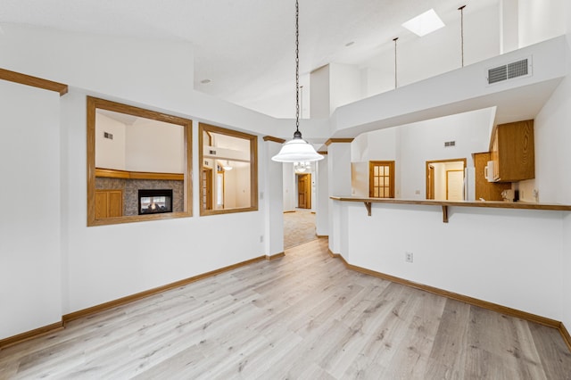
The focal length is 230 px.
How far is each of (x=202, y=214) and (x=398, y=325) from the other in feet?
9.21

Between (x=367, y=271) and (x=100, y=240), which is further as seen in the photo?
(x=367, y=271)

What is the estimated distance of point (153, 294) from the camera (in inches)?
113

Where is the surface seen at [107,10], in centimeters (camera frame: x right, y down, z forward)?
(-164, -166, 210)

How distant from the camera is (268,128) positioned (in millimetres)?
4094

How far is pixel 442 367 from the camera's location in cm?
165

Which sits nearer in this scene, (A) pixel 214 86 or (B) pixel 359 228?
(B) pixel 359 228

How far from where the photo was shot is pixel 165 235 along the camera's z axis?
302 centimetres

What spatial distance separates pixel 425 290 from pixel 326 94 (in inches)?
153

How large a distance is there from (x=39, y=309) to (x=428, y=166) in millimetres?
7968

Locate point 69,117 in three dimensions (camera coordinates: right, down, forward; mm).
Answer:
(-2200, -739, 2314)

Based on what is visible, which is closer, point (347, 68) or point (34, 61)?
point (34, 61)

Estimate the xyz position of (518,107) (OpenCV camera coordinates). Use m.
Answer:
(2.66, -0.94, 2.60)

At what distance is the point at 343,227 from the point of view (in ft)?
13.4

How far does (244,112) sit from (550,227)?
3.91 m

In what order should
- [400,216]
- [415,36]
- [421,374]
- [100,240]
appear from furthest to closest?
[415,36]
[400,216]
[100,240]
[421,374]

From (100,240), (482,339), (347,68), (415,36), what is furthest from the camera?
(347,68)

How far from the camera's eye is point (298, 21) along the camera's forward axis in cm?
291

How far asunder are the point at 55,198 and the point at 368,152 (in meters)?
6.74

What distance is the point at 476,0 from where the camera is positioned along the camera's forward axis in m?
3.30

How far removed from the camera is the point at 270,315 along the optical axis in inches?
94.3

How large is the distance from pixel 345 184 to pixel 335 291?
207cm

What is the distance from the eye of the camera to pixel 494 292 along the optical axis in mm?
2449
